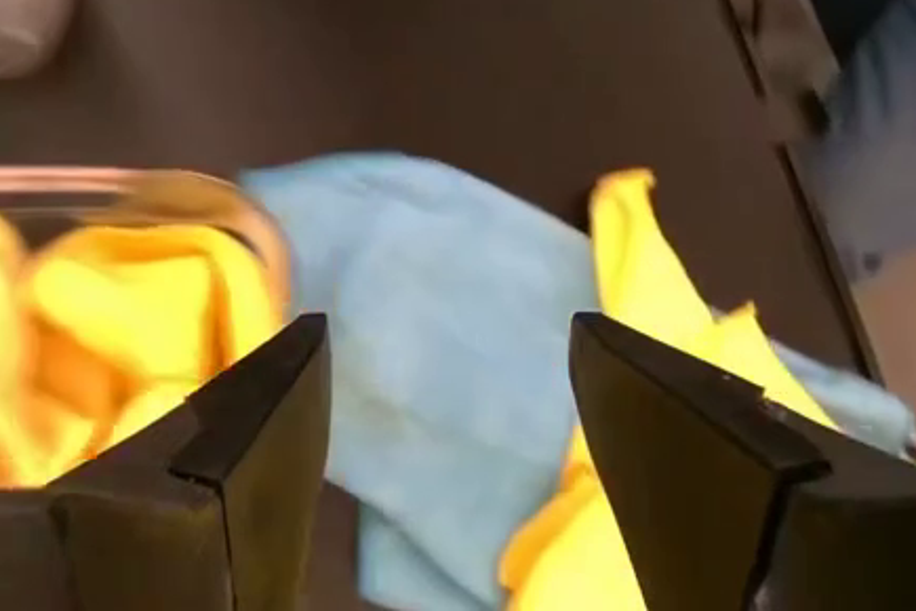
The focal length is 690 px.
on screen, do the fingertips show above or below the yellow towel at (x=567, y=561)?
In the photo, the fingertips are above the yellow towel at (x=567, y=561).
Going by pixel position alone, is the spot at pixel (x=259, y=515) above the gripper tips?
No.
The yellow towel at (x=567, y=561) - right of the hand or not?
yes
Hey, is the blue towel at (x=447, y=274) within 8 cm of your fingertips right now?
no
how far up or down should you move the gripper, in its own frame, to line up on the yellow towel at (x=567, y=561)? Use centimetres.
I'd say 15.3 cm down.
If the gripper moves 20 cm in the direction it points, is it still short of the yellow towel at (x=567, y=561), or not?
no
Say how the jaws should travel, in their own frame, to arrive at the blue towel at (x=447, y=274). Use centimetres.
The gripper should go 1.4 cm right, 6.0 cm down and 17.7 cm forward.
